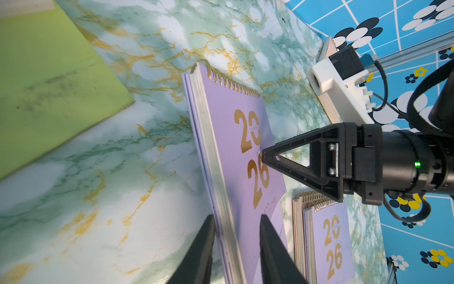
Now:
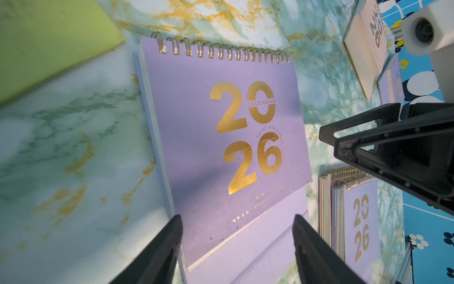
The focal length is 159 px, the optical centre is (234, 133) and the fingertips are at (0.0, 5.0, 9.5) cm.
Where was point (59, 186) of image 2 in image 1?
[78, 211]
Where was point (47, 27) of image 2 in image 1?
[82, 98]
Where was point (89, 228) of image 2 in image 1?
[96, 246]
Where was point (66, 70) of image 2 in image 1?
[92, 126]
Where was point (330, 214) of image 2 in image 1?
[302, 234]
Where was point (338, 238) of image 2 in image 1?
[310, 256]
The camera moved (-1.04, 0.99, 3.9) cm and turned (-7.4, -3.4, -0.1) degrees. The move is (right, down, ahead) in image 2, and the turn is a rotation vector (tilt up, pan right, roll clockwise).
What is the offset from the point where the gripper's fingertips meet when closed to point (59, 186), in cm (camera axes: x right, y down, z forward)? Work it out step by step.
Same point in image 1: (78, 211)
Lens distortion: small
Corrected for the turn = (78, 211) rotated by (7.4, 3.4, 0.1) degrees = (102, 183)
Shift in x = 102 − 59 = 43 px
Pixels from centre = 102 − 234 = -132 px
Depth = (focal length × move right − pixels from centre × move ahead) ÷ shift = (159 × (-1.04) − (-132) × 3.9) ÷ 43 = (-165.36 − (-514.8)) ÷ 43 = 349.44 ÷ 43 = 8.1 cm
Right of the camera = (x − centre x) × depth ÷ focal length = (59 − 234) × 8.1 ÷ 159 = -8.9 cm
Down from the camera = (y − centre y) × depth ÷ focal length = (186 − 133) × 8.1 ÷ 159 = 2.7 cm
From the fingertips = (right, down, depth) − fingertips = (-8.9, 2.7, 8.1) − (0.0, 5.0, 9.5) = (-8.9, -2.3, -1.4) cm
Would the fingertips close on that exact spot? no
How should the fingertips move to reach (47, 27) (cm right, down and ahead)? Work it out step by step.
Same point in image 1: (82, 98)
Lens distortion: small
Corrected for the turn = (82, 98) rotated by (7.4, 3.4, 0.1) degrees = (94, 78)
Shift in y = 78 − 27 = 51 px
Pixels from centre = 78 − 133 = -55 px
Depth = (focal length × move down − pixels from centre × move ahead) ÷ shift = (159 × 0.99 − (-55) × 3.9) ÷ 51 = (157.41 − (-214.5)) ÷ 51 = 371.91 ÷ 51 = 7.3 cm
Right of the camera ≈ -8.6 cm
Down from the camera ≈ -4.5 cm
From the fingertips = (right, down, depth) − fingertips = (-8.6, -4.5, 7.3) − (0.0, 5.0, 9.5) = (-8.6, -9.5, -2.2) cm
Would the fingertips close on that exact spot? no
